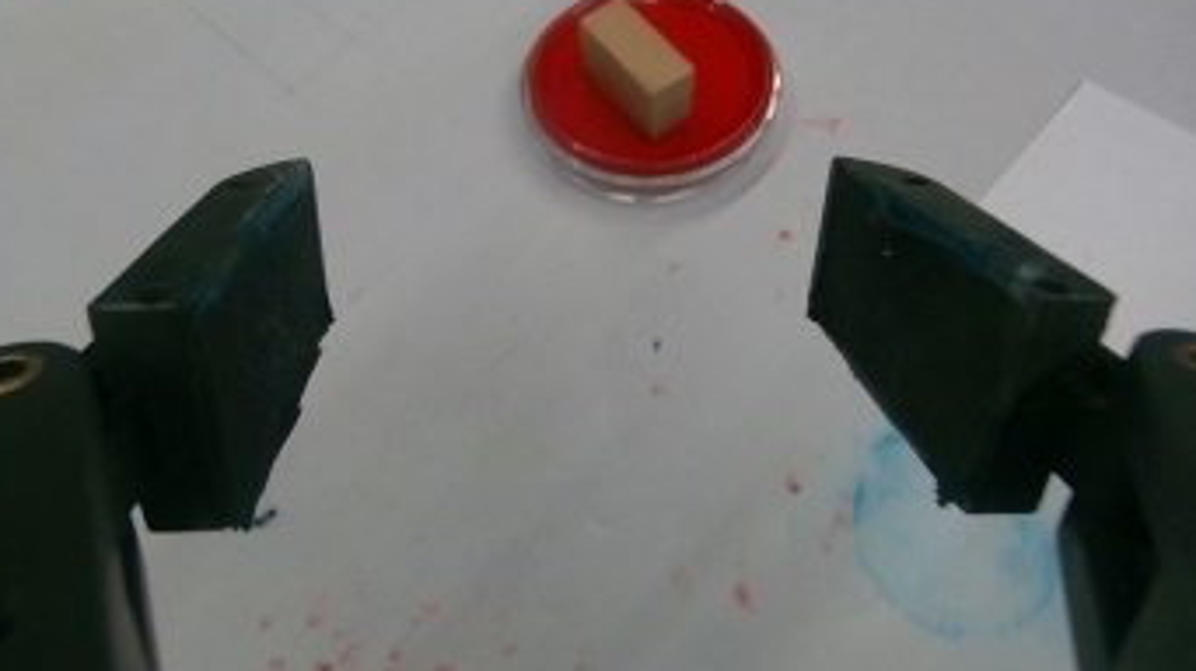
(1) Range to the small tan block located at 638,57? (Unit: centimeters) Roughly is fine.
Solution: 21 centimeters.
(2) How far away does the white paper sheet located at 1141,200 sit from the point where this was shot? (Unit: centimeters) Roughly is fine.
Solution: 21 centimeters.
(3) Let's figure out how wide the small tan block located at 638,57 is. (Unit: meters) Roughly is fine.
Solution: 0.02 meters.
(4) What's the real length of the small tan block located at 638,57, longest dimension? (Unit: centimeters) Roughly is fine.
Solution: 4 centimeters.
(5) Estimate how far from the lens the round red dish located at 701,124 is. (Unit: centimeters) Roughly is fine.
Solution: 23 centimeters.
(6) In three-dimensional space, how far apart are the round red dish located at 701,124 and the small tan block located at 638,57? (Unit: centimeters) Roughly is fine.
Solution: 3 centimeters.
